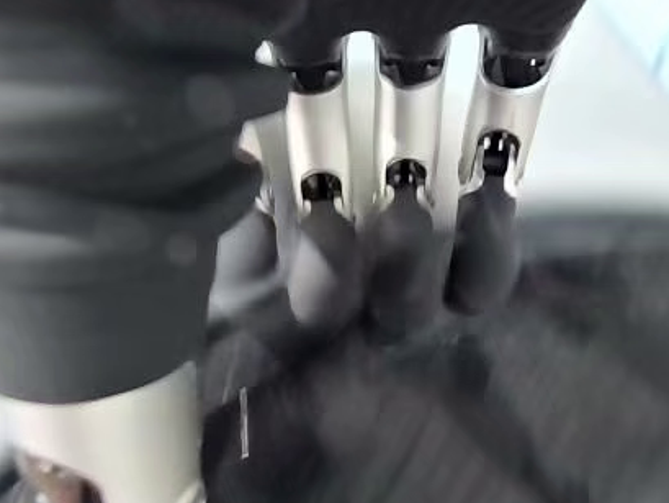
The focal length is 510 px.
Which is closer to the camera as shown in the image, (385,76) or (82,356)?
(82,356)

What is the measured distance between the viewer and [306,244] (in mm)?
126

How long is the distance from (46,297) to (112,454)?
2.5 centimetres

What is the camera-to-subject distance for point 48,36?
0.05 metres

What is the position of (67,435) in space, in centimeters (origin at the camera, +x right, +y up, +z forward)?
(-3.3, -2.3, 6.4)

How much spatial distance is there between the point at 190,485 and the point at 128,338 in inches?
1.26

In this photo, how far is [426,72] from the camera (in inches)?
4.22

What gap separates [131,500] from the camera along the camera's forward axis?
0.235ft

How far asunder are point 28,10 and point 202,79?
0.01 m

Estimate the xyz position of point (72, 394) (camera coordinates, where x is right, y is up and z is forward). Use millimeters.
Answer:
(-31, -17, 62)

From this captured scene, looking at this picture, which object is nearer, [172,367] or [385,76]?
[172,367]

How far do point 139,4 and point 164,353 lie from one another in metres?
0.04

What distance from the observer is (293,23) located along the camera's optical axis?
0.223ft

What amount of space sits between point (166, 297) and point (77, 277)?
0.01 m

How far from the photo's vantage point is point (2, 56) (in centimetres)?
4.7

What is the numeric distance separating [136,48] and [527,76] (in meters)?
0.08

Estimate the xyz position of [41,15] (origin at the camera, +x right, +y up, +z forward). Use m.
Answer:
(-0.024, 0.019, 0.046)

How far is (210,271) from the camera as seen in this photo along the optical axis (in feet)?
0.23

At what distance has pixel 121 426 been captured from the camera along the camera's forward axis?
6.6 cm

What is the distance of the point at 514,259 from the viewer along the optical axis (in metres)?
0.12
